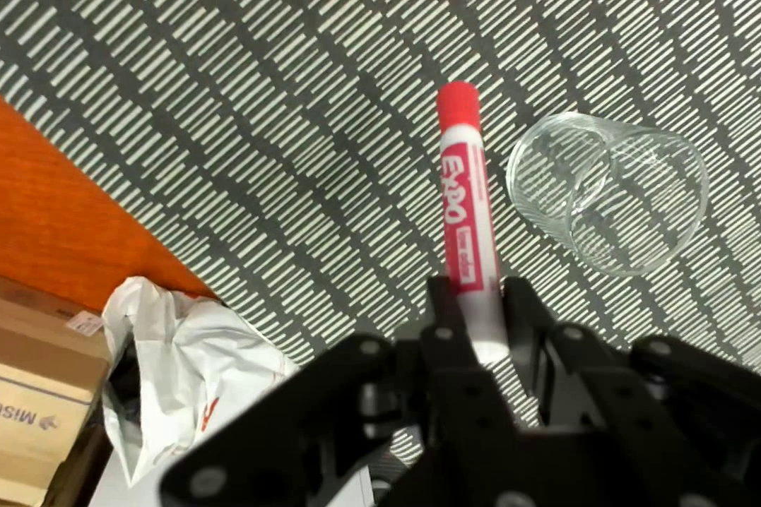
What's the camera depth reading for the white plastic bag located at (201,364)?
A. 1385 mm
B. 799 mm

B.

